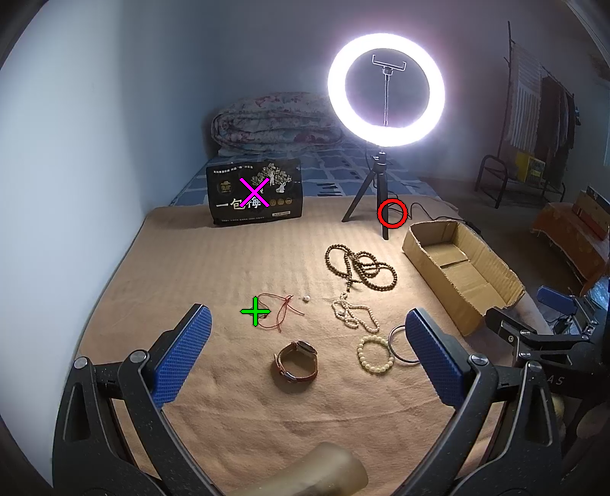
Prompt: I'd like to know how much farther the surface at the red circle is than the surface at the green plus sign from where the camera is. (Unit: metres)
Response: 0.274 m

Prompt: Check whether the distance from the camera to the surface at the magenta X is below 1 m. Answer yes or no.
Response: yes

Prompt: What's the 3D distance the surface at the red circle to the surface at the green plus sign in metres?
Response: 0.473 m

